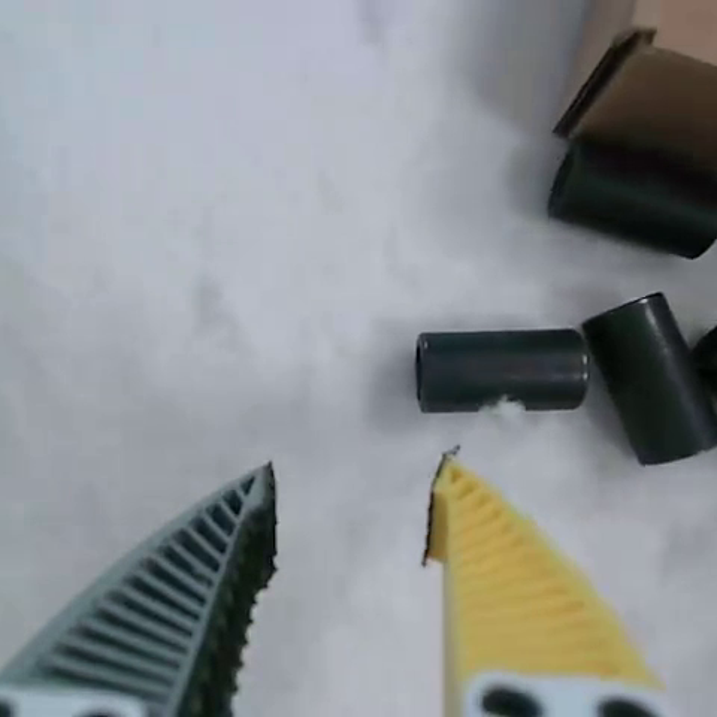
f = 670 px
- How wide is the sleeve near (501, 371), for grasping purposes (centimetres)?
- Somewhere near 1.5 centimetres.
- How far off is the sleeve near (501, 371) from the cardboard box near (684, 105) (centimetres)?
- Somewhere around 6.3 centimetres.
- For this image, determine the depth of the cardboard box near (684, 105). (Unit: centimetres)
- Roughly 13.3 centimetres from the viewpoint.
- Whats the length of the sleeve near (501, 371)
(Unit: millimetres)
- 35 millimetres, roughly.
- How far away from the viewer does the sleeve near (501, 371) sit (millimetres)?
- Estimated at 142 millimetres.
